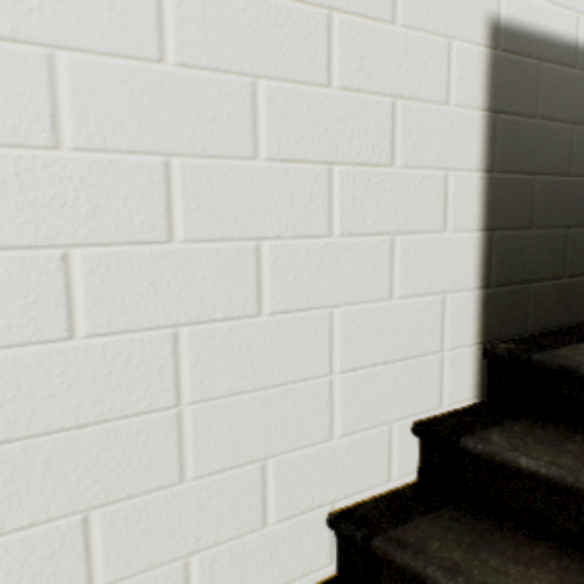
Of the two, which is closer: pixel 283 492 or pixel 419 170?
pixel 283 492

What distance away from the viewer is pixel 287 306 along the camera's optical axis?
1.50m

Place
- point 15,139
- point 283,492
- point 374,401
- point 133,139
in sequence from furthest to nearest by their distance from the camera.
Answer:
point 374,401 → point 283,492 → point 133,139 → point 15,139

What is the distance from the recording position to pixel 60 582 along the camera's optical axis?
1261 millimetres

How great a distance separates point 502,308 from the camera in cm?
197

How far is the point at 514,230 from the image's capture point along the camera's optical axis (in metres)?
1.97

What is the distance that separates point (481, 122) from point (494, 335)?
624mm

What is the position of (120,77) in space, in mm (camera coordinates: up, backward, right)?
(383, -1246, -302)

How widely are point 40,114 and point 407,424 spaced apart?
116 cm

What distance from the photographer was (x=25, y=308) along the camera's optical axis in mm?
1185

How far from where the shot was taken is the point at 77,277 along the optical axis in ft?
4.04

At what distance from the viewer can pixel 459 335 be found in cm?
186

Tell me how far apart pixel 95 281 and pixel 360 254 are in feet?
2.11

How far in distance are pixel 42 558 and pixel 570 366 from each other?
132 cm

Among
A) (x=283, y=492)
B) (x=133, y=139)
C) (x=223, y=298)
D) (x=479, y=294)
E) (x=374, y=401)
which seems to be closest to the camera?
(x=133, y=139)

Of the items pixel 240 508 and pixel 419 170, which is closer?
pixel 240 508

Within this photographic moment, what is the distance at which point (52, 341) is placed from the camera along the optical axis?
122 centimetres

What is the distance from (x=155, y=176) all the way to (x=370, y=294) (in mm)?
616

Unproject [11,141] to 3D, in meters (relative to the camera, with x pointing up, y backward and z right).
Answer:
(0.24, -1.15, -0.46)

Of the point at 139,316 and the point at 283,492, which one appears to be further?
the point at 283,492

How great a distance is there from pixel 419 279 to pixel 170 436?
0.78m

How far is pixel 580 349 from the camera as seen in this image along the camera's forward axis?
1.84 metres

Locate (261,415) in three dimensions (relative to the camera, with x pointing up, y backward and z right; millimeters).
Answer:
(-283, -1489, -65)
